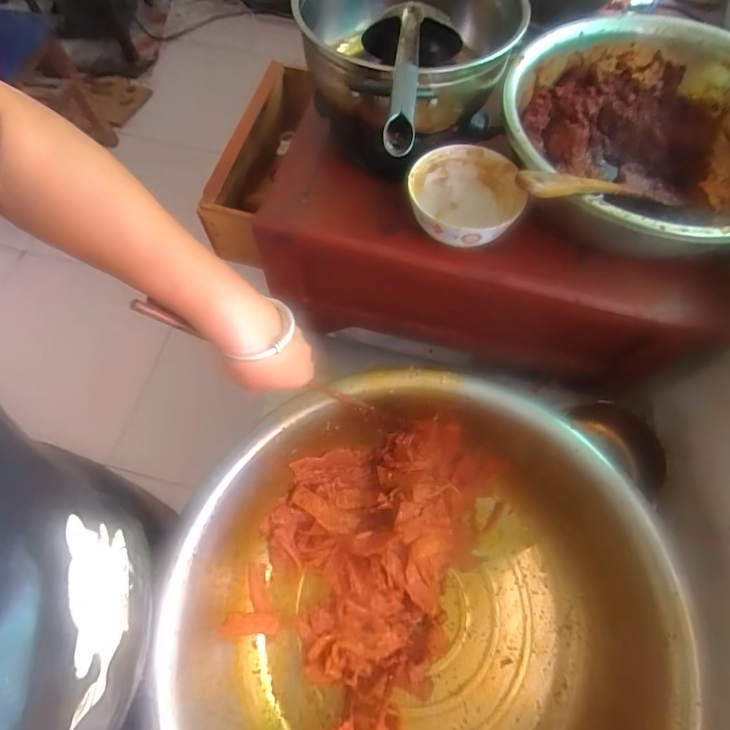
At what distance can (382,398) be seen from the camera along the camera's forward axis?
1.928 ft

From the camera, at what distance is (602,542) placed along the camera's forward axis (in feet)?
1.79

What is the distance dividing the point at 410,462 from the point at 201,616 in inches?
12.34

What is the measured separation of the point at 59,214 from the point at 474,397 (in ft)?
1.48

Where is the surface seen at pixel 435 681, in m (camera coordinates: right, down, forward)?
(0.090, 0.403, 0.584)

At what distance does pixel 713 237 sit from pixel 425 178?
0.999ft

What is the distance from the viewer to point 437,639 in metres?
0.57

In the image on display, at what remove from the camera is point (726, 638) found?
51.4 centimetres

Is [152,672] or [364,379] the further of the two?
[364,379]

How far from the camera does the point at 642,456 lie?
2.299 ft

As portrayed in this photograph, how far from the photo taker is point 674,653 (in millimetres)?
460

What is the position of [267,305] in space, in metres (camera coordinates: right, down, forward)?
(-0.084, -0.051, 0.396)

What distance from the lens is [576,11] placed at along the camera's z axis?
0.73 m

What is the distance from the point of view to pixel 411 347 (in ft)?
2.62

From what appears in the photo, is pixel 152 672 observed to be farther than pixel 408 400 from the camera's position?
No

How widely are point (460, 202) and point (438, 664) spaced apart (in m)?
0.59

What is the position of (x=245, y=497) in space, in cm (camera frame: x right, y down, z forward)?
(-14.9, 16.6, 57.4)

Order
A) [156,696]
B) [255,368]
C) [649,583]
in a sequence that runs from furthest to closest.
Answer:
1. [649,583]
2. [156,696]
3. [255,368]

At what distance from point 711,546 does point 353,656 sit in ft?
1.49

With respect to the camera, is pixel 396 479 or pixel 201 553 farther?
pixel 396 479

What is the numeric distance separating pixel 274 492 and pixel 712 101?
0.76 metres

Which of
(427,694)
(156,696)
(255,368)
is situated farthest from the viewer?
(427,694)

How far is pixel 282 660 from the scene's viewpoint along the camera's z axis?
596mm
